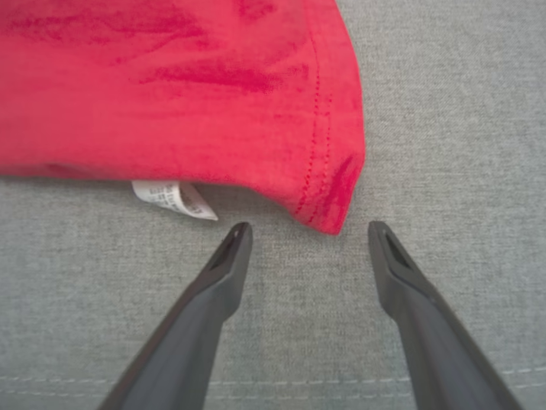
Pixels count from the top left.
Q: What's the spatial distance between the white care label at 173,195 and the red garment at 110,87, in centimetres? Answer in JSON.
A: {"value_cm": 6.4}
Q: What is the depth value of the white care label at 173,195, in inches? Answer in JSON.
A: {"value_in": 4.0}
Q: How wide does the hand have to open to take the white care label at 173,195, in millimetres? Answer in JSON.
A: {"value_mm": 10}
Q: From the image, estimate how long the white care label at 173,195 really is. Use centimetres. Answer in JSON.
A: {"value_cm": 3.0}
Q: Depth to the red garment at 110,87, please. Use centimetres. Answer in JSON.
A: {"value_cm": 12.3}
